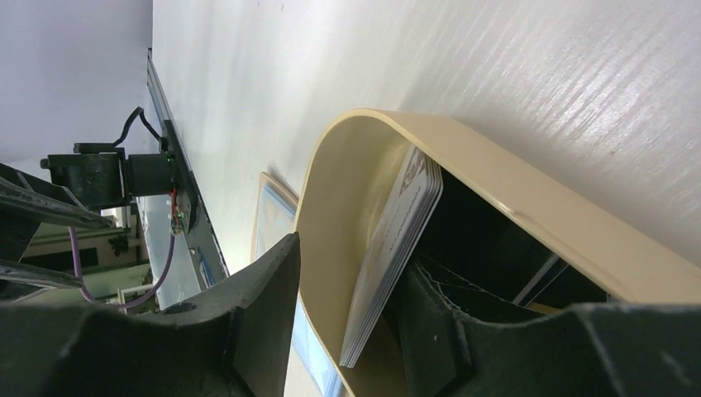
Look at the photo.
Query: Please report the distance between the fingertips and the tan tray seen at (629, 264). Report lengths in inches. Tell me briefly.
Result: Estimated at 3.9 inches.
